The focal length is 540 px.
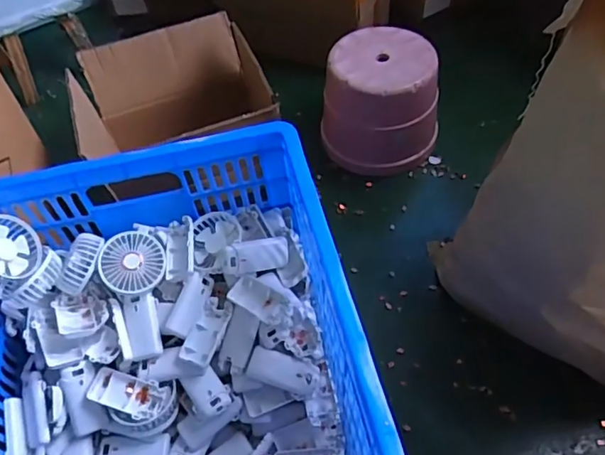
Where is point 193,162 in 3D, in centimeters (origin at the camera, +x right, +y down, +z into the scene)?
(-14.2, -8.5, 69.7)

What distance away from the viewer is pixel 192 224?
0.739m

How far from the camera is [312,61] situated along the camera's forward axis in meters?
1.158

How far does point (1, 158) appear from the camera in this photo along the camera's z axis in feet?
2.687

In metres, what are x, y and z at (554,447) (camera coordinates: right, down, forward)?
(0.372, 0.324, 0.790)

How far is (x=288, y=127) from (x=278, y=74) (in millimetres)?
569

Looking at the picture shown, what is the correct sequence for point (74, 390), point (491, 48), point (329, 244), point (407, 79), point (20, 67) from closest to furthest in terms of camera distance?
point (329, 244)
point (74, 390)
point (407, 79)
point (491, 48)
point (20, 67)

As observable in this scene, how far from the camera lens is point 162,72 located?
42.72 inches

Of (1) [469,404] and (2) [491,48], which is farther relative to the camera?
(2) [491,48]

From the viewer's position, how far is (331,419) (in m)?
0.708

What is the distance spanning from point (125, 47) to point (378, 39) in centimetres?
48.9

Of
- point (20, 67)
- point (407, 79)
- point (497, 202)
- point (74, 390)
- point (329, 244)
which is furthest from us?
point (20, 67)

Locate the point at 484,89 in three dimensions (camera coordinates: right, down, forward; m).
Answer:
(0.383, -0.289, 1.127)

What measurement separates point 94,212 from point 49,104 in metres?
0.714

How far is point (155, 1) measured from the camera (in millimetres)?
1346

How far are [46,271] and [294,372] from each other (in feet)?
1.144

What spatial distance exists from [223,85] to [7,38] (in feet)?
1.632

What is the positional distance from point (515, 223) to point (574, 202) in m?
0.125

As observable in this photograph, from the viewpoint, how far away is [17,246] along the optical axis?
712 mm

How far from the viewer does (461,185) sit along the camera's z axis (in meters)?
1.062

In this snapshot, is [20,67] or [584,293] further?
[20,67]

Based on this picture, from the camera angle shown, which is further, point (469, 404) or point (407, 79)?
point (407, 79)

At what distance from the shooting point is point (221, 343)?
71.8 cm
